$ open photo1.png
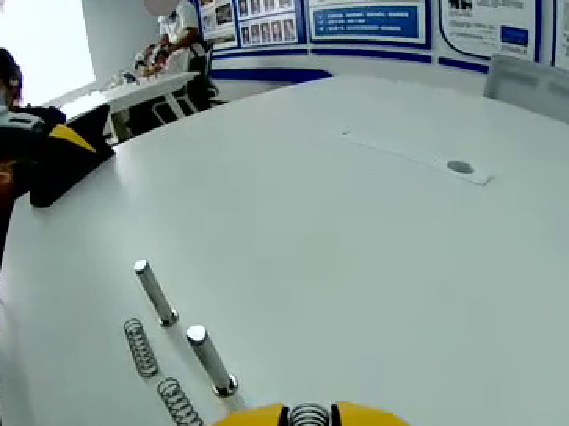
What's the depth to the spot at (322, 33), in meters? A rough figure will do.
2.56

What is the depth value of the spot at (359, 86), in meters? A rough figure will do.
0.93

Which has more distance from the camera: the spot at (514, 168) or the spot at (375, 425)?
spot at (514, 168)

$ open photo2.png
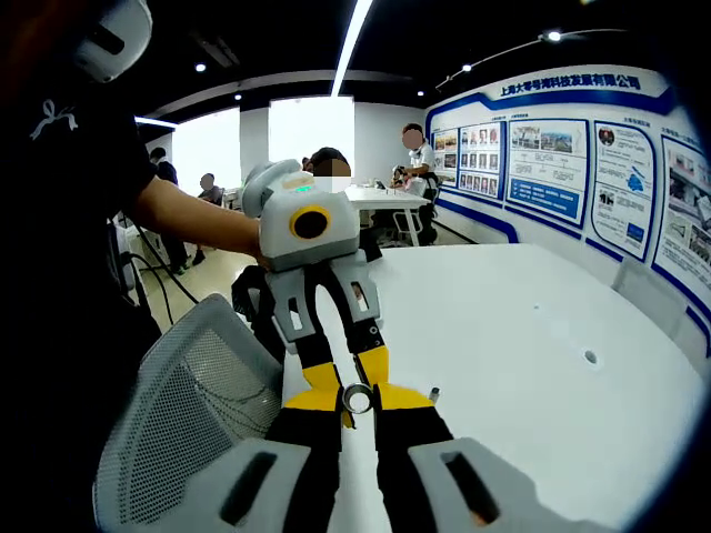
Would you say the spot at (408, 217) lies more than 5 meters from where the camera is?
No

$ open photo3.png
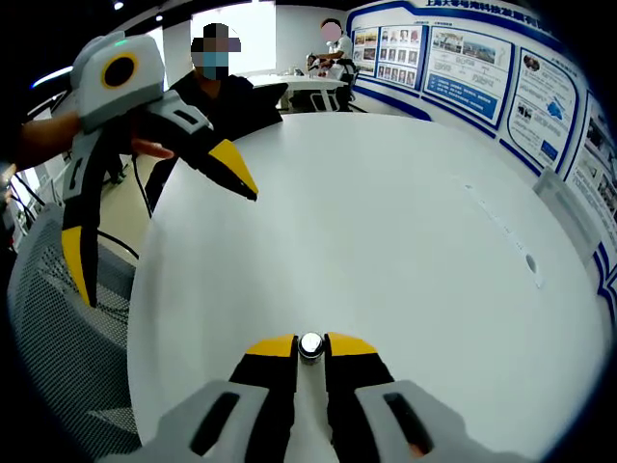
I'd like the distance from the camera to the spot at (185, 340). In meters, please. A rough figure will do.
0.14

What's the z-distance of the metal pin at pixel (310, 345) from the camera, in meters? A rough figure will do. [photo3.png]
0.10

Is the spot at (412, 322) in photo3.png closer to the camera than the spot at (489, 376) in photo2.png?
Yes

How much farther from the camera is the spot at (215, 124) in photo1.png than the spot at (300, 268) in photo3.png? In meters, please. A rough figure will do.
0.52

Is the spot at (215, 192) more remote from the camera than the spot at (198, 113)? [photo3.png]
Yes

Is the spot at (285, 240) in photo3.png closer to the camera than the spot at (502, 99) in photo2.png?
Yes

